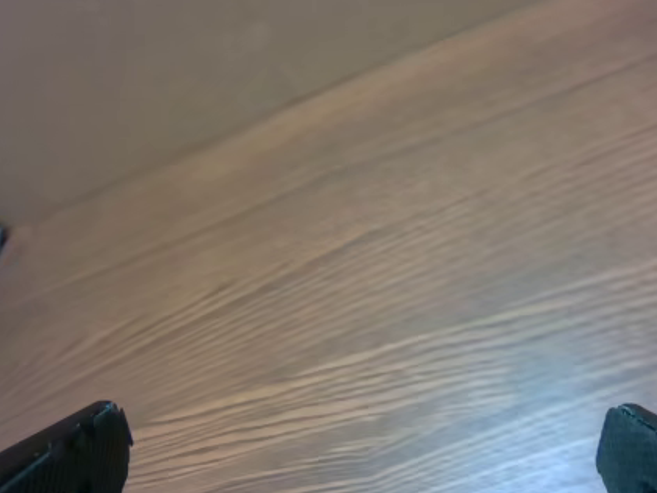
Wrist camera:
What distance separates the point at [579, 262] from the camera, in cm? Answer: 36.3 centimeters
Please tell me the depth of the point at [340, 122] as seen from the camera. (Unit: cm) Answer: 59.3 centimeters
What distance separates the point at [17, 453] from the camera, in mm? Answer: 73 millimeters
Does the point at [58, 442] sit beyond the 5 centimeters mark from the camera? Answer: yep
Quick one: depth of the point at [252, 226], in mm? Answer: 548 millimeters
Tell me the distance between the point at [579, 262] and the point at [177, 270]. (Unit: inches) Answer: 15.8 inches
